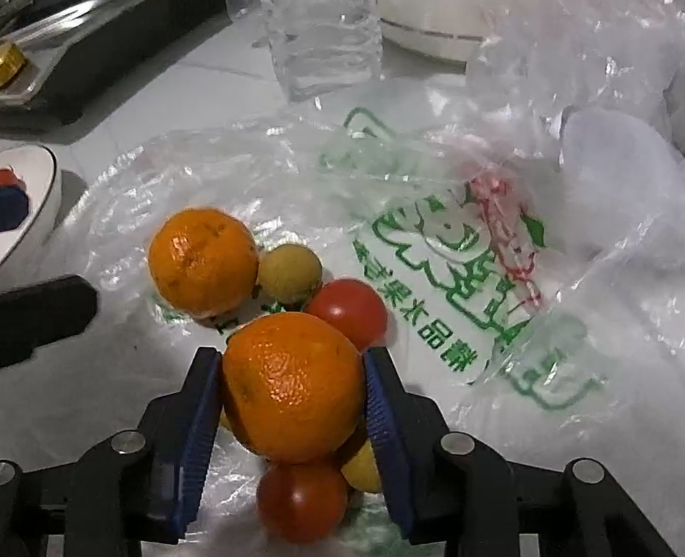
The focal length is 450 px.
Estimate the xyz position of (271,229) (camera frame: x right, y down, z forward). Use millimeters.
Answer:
(-33, -23, 205)

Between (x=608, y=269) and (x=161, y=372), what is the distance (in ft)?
0.575

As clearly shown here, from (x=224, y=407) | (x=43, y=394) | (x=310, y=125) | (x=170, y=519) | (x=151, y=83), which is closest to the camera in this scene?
(x=170, y=519)

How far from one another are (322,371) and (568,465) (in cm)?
5.9

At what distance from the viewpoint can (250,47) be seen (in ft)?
1.226

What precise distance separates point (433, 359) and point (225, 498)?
89mm

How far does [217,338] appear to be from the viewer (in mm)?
177

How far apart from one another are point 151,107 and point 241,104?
84 millimetres

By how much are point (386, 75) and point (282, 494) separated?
0.291 metres

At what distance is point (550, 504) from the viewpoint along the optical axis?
69 mm

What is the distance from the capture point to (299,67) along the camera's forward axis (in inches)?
9.59

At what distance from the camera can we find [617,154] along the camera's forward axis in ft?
0.436

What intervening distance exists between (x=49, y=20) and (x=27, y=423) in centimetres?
38.0

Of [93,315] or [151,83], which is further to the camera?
[151,83]

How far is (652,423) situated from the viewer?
125 mm

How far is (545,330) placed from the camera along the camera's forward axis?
0.152 meters

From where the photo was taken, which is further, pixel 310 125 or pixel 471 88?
pixel 310 125

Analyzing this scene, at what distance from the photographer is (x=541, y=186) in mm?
147

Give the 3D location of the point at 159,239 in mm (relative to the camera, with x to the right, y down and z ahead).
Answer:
(-70, -14, 161)

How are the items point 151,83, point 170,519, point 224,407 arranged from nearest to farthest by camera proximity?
point 170,519, point 224,407, point 151,83

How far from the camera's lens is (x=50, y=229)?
0.686ft

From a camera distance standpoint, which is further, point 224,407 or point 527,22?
point 527,22

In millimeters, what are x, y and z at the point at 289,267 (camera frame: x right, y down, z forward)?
(-20, -4, 168)
